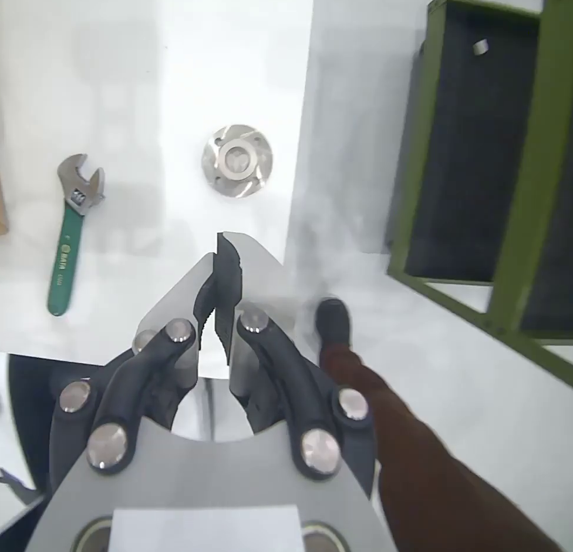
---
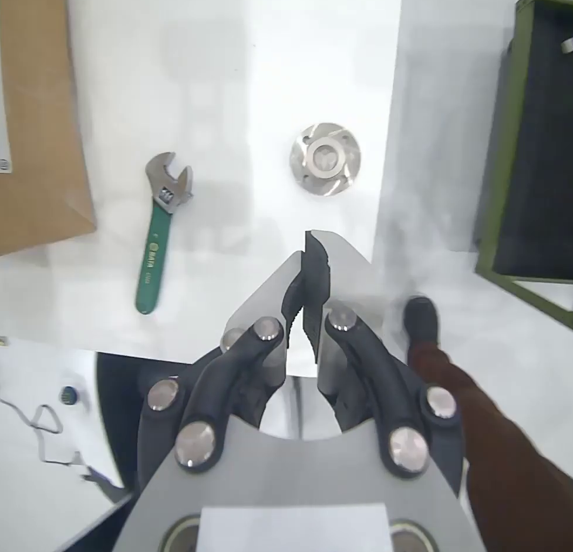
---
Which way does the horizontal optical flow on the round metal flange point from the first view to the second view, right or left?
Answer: right
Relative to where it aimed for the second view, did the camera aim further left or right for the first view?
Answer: right
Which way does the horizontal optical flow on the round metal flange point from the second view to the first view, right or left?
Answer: left
